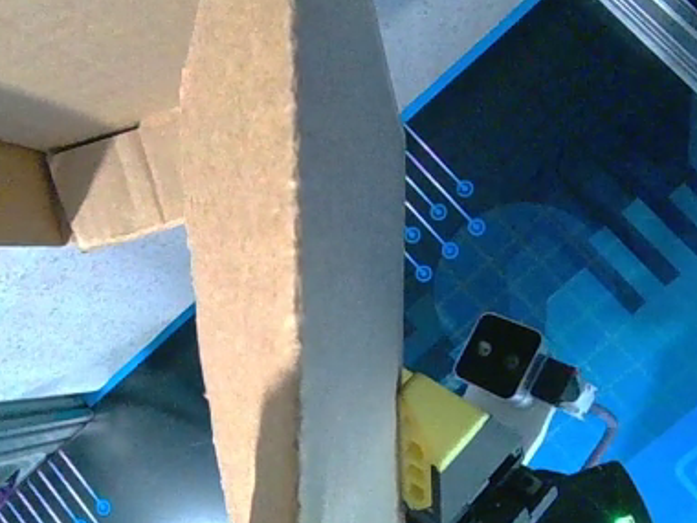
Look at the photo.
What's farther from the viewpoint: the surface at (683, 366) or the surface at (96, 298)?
the surface at (683, 366)

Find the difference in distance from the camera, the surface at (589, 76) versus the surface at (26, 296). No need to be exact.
about 33 cm

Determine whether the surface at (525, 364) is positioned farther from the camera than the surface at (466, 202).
no

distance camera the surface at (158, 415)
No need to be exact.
about 79 cm

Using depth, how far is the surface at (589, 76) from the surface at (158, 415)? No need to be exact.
about 59 cm

